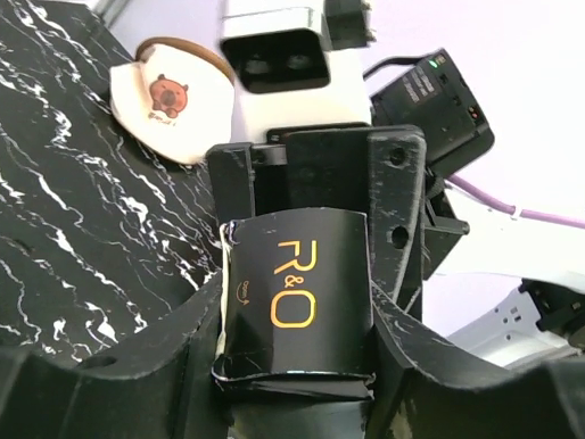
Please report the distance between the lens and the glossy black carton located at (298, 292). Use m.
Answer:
0.105 m
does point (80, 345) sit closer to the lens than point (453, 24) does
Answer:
yes
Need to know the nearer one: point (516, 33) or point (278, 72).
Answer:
point (278, 72)
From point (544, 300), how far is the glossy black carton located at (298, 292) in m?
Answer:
0.424 m
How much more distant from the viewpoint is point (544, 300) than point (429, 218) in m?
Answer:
0.126 m
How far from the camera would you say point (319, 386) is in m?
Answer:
0.096 m
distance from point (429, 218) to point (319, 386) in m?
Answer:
0.238 m
